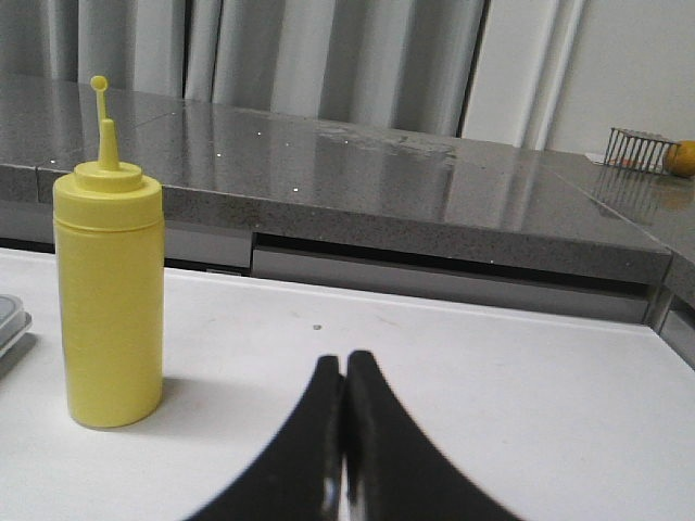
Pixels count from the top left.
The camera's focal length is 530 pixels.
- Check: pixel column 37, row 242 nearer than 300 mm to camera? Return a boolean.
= False
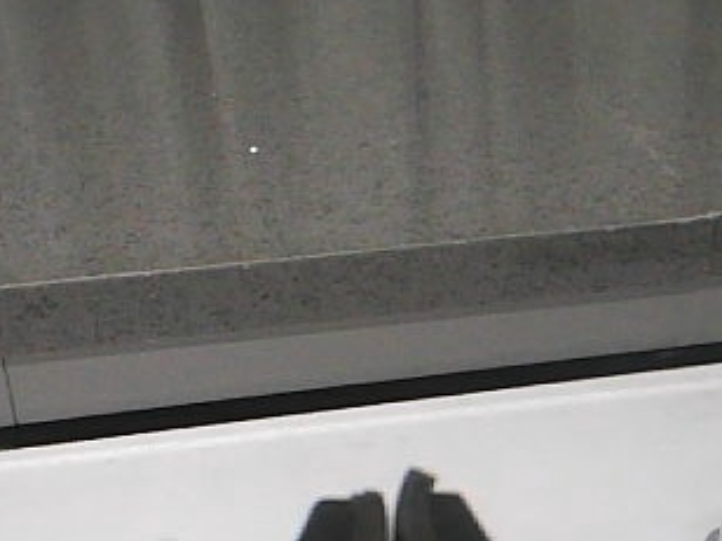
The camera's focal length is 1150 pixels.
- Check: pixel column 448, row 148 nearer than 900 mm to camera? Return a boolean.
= True
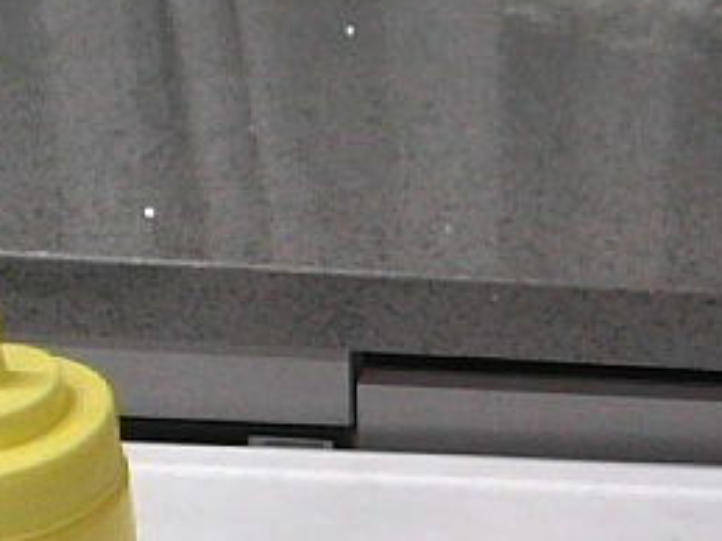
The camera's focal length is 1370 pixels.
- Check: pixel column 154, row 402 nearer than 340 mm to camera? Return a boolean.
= False
